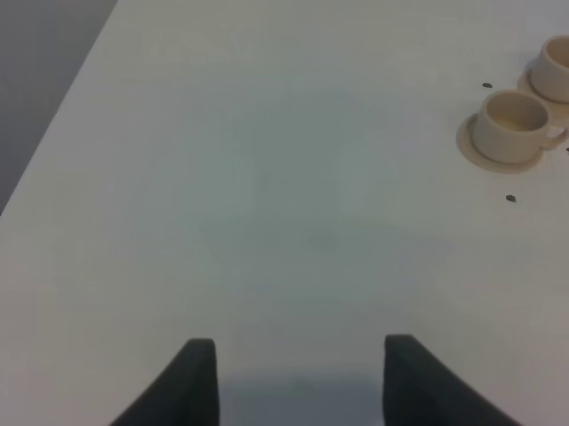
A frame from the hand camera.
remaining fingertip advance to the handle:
11 inches
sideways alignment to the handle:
right 7 inches
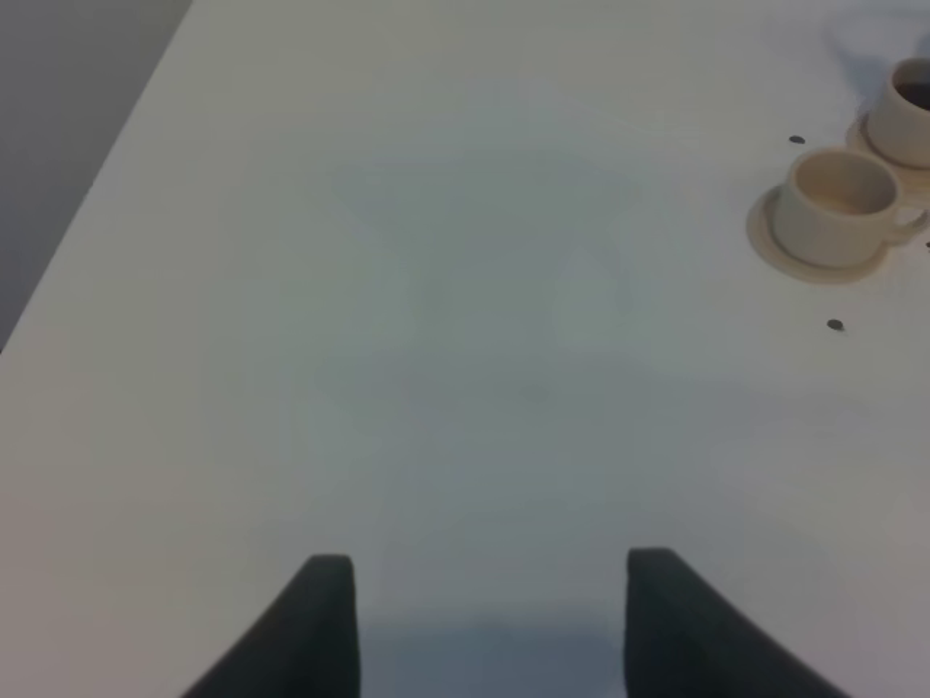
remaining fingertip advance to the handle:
11 inches
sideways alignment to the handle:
right 7 inches
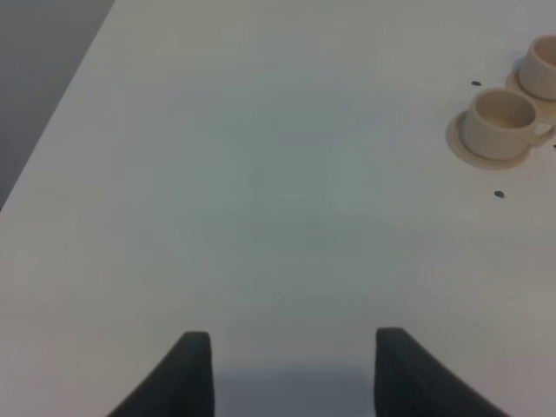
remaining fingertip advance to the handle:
11 inches
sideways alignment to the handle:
right 7 inches
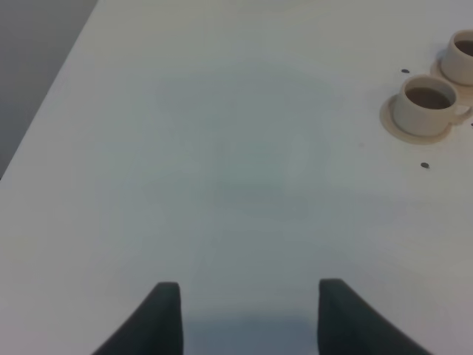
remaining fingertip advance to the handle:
11 inches
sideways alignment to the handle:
right 7 inches
